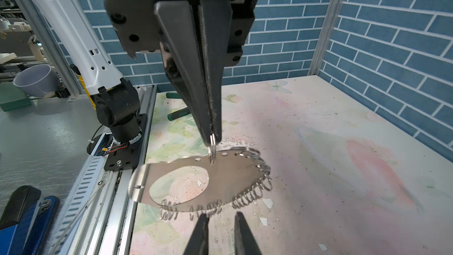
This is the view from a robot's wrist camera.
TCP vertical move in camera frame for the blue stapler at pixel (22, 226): down
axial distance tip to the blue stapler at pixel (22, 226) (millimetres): 100
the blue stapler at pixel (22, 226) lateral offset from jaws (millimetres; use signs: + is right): -302
